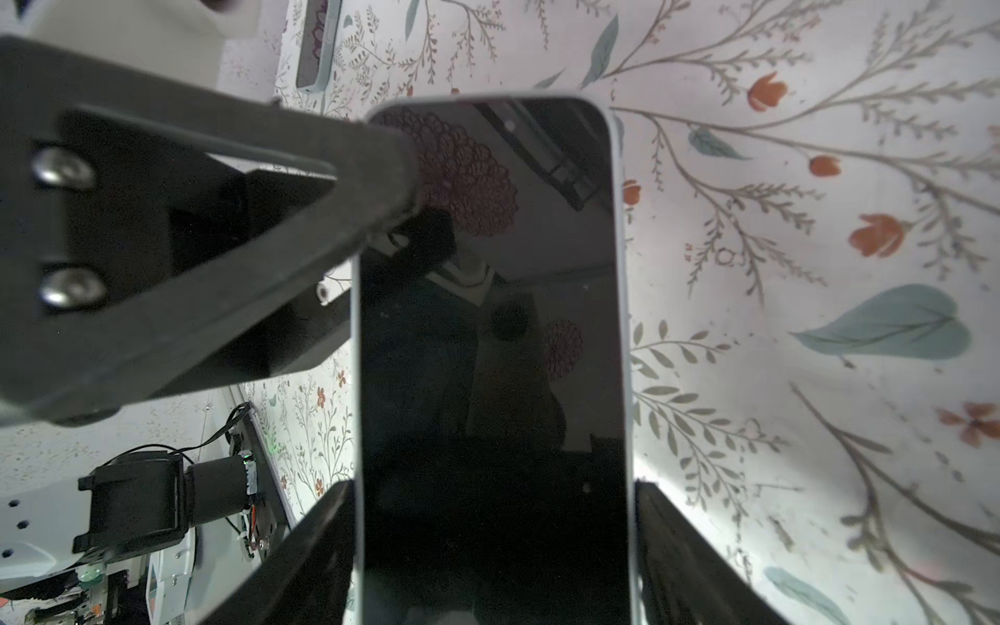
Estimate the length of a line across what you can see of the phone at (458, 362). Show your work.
Actual span ≈ 6.8 cm
Endpoints: (357, 366), (624, 356)
Apparent span = √((624 − 357)² + (366 − 356)²) = 267 px
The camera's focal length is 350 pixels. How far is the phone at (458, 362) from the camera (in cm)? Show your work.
Distance = focal length × actual span / apparent span = 350 × 6.8 / 267 = 8.9 cm
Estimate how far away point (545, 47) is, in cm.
18.5
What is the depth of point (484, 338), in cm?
9.1
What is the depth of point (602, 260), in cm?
8.9
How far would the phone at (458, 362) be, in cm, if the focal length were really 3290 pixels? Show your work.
Distance = focal length × actual span / apparent span = 3290 × 6.8 / 267 = 83.8 cm
